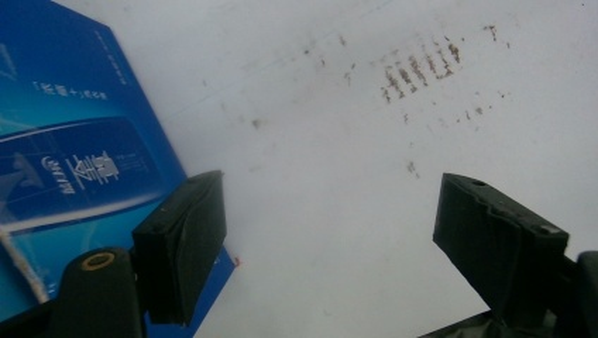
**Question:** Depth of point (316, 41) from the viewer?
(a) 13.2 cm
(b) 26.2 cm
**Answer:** b

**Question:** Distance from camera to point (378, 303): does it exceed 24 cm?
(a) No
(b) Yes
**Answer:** b

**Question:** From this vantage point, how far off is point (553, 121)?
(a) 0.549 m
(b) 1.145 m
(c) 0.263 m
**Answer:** c

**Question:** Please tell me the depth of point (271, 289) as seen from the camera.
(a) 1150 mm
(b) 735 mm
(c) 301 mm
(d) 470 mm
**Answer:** c

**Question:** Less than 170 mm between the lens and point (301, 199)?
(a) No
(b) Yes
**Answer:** a

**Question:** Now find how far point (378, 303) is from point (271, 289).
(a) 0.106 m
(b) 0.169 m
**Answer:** a

